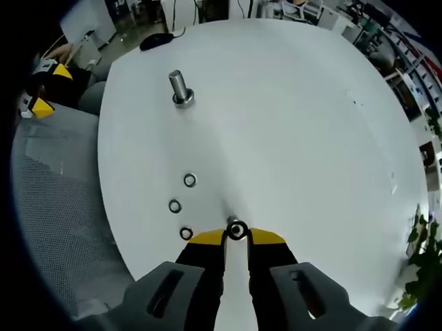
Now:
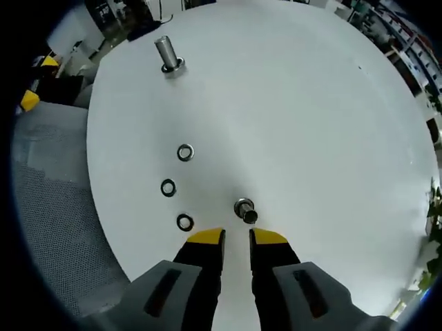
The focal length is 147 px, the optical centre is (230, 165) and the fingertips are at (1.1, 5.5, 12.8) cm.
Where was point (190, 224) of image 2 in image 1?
[190, 234]
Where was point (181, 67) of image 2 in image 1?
[191, 100]
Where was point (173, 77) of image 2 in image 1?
[183, 107]
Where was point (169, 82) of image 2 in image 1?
[179, 112]
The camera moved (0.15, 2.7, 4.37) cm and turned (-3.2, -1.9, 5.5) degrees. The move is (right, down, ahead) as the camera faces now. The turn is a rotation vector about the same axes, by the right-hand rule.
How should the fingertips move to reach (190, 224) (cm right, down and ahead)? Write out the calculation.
In image 1: (190, 234)
Lens distortion: too large to triangulate
Estimated depth ≈ 13.5 cm
Right of the camera ≈ -4.1 cm
Down from the camera ≈ 6.0 cm
Offset = (right, down, depth) − fingertips = (-4.1, 6.0, 13.5) − (1.1, 5.5, 12.8) = (-5.2, 0.5, 0.7) cm
Between the fingers? no
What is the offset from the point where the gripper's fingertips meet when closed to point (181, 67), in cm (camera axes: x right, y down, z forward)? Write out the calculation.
In image 1: (191, 100)
Lens distortion: too large to triangulate
Estimated depth ≈ 16.2 cm
Right of the camera ≈ -6.8 cm
Down from the camera ≈ -13.7 cm
Offset = (right, down, depth) − fingertips = (-6.8, -13.7, 16.2) − (1.1, 5.5, 12.8) = (-7.9, -19.2, 3.4) cm
Between the fingers? no
